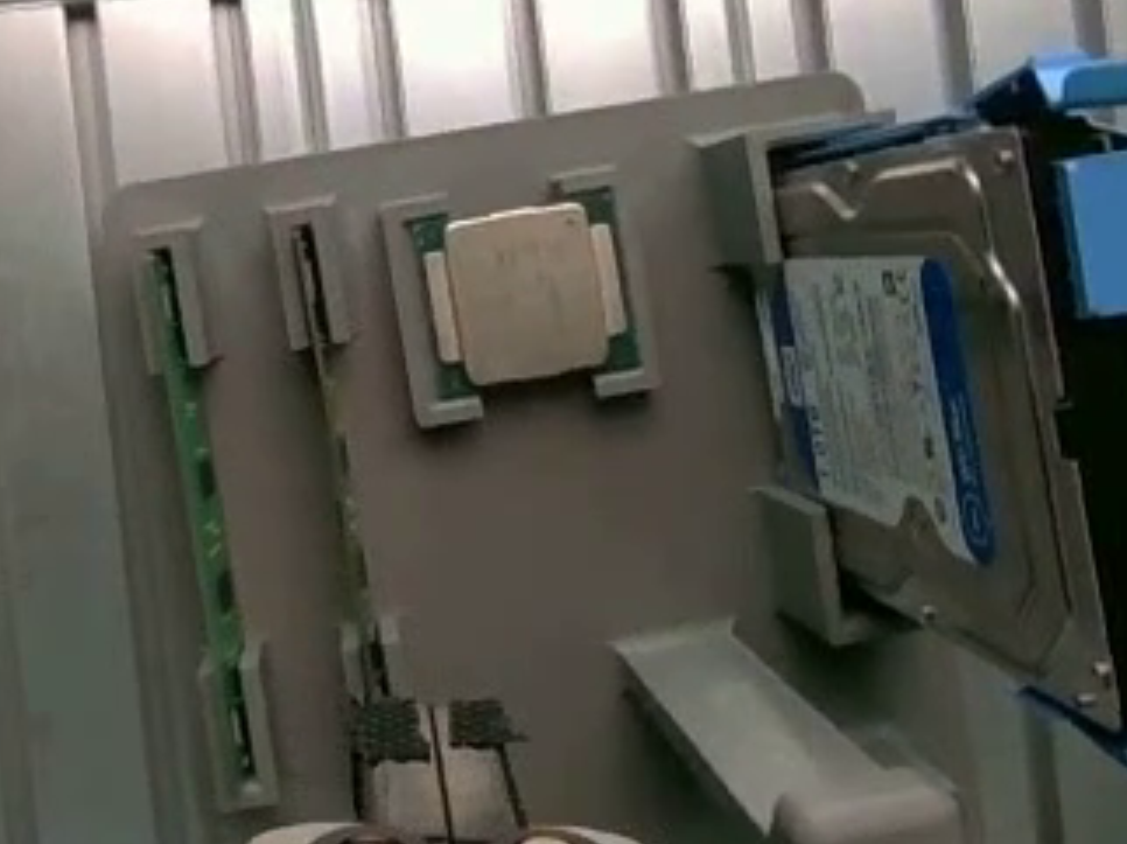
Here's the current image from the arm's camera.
Query: Find the true width of the square silver processor seen at <523, 274>. Reply in plain English.
Result: To grasp the square silver processor seen at <523, 274>, the gripper must open about 1.7 inches.
Query: Work out how far the square silver processor seen at <523, 274> is from the camera's viewpoint. Reply in plain English.
Result: In camera coordinates, the square silver processor seen at <523, 274> has a depth of 14.0 inches.
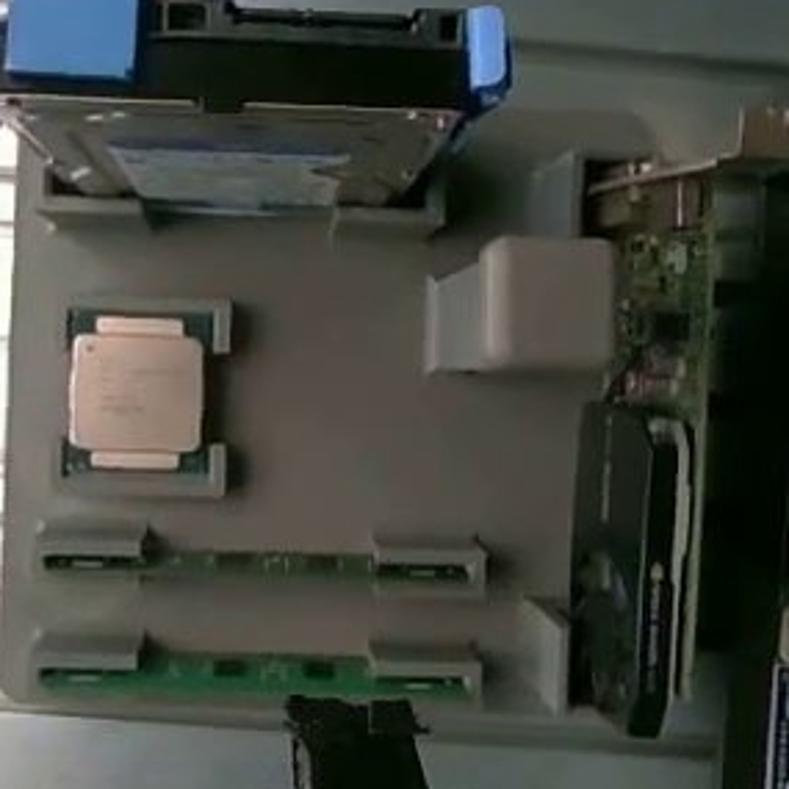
Query: Work out how far the square silver processor seen at <131, 380> is from the camera's viewpoint. Reply in plain English.
Result: In camera coordinates, the square silver processor seen at <131, 380> has a depth of 13.9 inches.
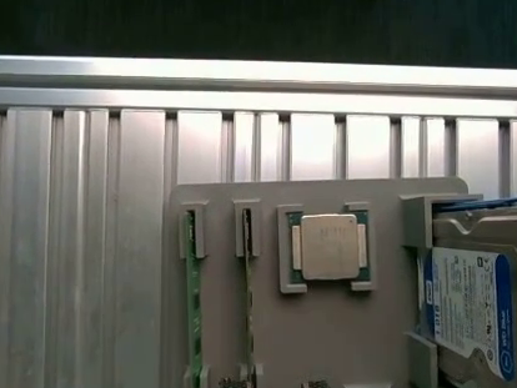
Query: Work out how far the square silver processor seen at <330, 236> is from the camera's viewpoint. Reply in plain English.
Result: In camera coordinates, the square silver processor seen at <330, 236> has a depth of 12.7 inches.
